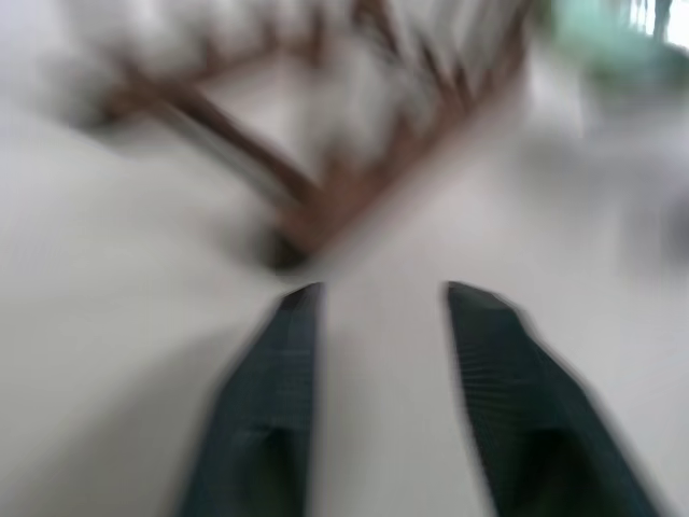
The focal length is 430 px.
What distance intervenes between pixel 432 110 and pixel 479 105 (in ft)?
0.13

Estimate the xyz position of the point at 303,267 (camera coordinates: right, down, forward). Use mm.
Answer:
(-13, 3, 139)

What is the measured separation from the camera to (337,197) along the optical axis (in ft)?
0.47

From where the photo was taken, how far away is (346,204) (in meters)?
0.14

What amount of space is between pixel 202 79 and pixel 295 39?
67mm

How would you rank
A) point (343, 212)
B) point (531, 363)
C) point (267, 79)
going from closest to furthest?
point (531, 363)
point (343, 212)
point (267, 79)

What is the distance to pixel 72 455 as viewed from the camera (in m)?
0.09

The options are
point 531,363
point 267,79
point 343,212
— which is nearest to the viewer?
point 531,363

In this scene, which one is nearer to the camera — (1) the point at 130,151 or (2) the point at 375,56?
(1) the point at 130,151

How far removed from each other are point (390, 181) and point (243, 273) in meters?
0.06

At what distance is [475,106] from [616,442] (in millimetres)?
177

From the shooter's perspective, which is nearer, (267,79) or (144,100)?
(144,100)

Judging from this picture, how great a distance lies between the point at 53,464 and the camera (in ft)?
0.30

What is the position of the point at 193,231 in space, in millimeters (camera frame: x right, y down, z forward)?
(-52, -10, 145)

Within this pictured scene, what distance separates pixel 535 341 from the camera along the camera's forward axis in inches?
3.02

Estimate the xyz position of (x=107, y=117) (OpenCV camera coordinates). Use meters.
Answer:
(-0.092, -0.055, 0.162)

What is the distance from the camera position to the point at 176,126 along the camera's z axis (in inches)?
7.15

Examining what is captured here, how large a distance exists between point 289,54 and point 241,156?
3.28 inches

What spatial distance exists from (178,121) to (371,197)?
97mm

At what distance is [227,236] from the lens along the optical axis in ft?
0.48

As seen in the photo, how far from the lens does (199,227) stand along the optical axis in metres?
0.15

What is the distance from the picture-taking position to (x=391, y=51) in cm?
26.8

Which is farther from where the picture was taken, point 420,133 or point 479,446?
point 420,133
